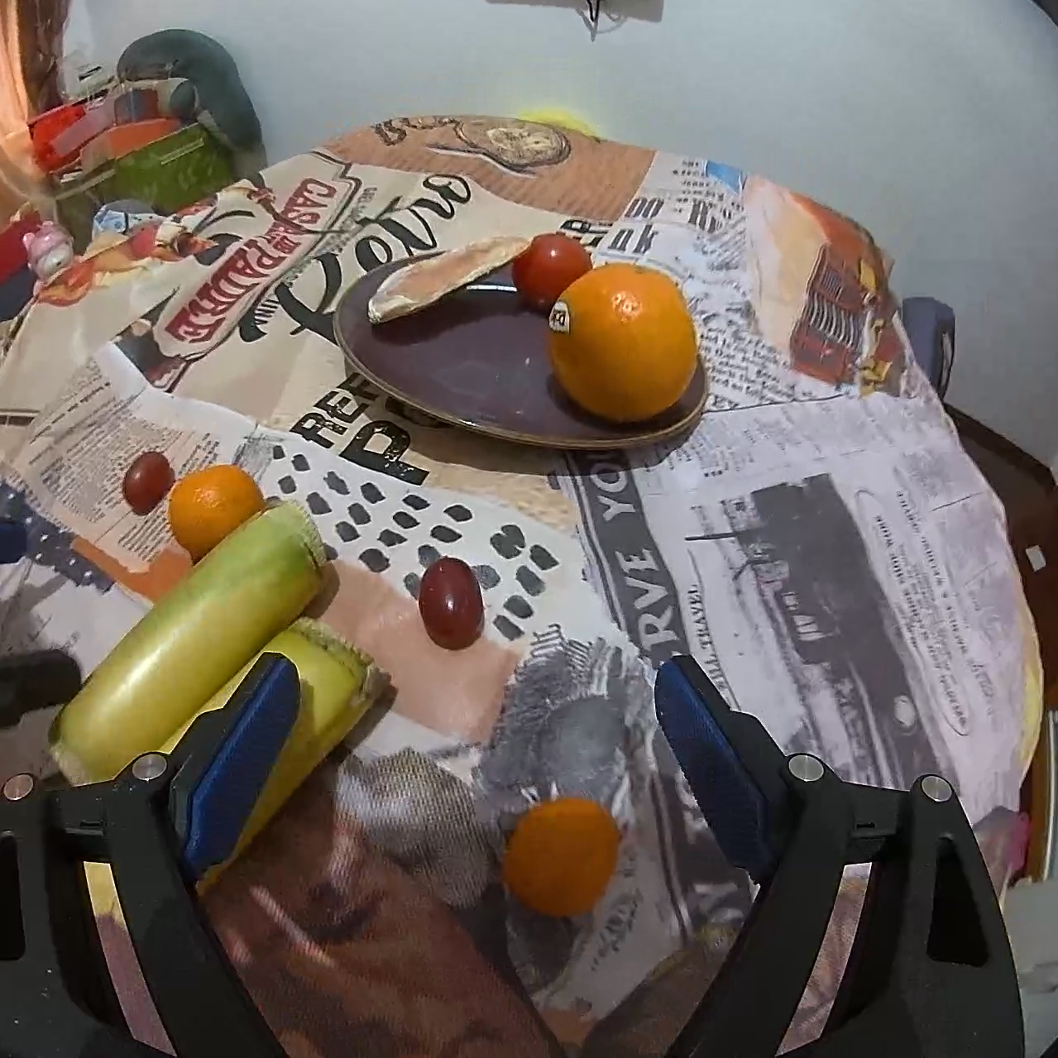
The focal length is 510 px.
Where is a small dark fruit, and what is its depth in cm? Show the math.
Position in the image: (450, 593)
Endpoints: (451, 557), (451, 648)
Apparent size = 648 - 557 = 91 px
Actual size ≈ 2.9 cm
Distance from the camera = focal length * actual size / apparent size = 510 * 2.9 / 91 = 16.3 cm
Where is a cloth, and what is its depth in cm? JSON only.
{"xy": [818, 540], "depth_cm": 19.2}
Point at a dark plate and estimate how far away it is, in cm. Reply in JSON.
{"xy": [469, 361], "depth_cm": 24.9}
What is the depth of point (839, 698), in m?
0.15
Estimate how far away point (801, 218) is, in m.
0.36
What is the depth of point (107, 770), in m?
0.10
